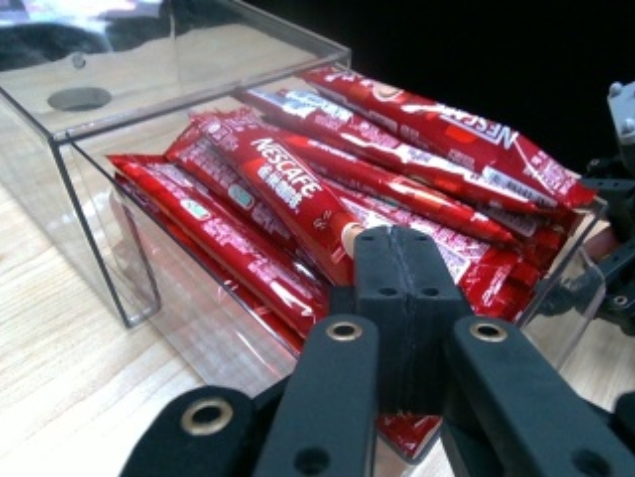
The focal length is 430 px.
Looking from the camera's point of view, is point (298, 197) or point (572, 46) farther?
point (572, 46)

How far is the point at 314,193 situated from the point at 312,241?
0.017 meters

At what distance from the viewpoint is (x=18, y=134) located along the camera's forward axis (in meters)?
0.183

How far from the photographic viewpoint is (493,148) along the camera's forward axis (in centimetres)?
17.2

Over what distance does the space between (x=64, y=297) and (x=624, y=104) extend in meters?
0.302

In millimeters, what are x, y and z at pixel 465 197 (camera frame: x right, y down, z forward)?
(56, -15, 160)

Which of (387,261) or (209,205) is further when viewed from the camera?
(209,205)

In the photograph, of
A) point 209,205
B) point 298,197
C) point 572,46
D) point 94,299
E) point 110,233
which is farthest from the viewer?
point 572,46

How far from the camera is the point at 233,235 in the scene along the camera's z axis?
0.145 m

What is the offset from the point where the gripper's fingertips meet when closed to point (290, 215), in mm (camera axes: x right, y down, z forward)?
(-26, -15, 21)

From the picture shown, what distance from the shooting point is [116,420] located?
194 mm

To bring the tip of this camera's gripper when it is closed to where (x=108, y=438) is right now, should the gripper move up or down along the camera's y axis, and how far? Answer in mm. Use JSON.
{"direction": "down", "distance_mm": 77}

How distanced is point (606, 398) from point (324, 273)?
0.612ft

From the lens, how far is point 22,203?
0.900 feet

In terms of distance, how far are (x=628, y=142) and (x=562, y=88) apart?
36.6 centimetres

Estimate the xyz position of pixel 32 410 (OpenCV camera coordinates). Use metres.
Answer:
(-0.123, 0.075, 0.195)

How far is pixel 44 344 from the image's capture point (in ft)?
0.715

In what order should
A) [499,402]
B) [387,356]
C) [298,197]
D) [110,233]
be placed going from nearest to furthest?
1. [499,402]
2. [387,356]
3. [298,197]
4. [110,233]

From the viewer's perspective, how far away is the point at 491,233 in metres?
0.143

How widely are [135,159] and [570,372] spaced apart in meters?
0.236

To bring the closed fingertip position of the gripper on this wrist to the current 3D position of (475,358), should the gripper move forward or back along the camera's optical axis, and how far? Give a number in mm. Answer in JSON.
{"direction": "back", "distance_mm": 48}

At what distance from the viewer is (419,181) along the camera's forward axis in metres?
0.167

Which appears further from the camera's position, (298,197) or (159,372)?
(159,372)

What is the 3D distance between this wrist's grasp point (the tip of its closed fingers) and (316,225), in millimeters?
25

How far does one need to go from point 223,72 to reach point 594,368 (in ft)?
0.996

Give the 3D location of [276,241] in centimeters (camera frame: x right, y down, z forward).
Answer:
(-1.4, 0.1, 15.0)

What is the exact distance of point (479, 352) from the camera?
6.6cm
